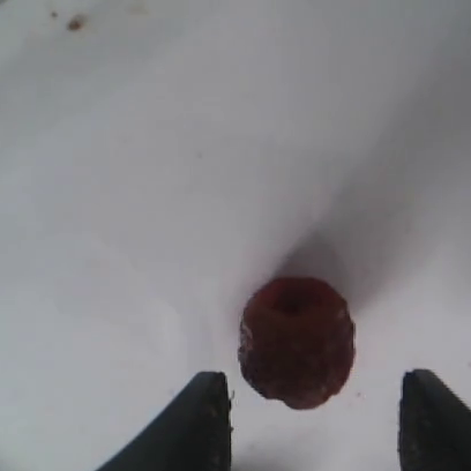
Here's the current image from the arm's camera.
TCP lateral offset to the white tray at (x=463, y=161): Right: 3.4cm
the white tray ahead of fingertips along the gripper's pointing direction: 3.0cm
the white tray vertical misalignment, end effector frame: Up: 4.8cm
